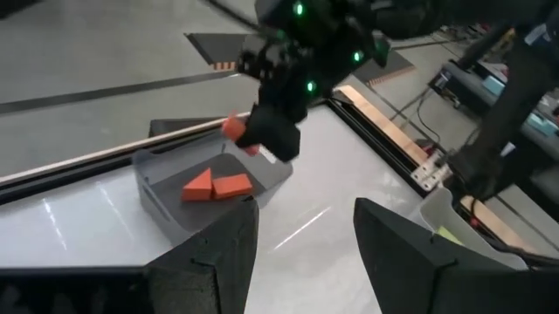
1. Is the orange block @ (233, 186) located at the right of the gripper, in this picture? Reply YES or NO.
NO
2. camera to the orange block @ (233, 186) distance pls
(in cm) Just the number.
44.8
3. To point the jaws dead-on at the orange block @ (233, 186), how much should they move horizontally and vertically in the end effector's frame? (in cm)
left by 8.8, then down by 13.7
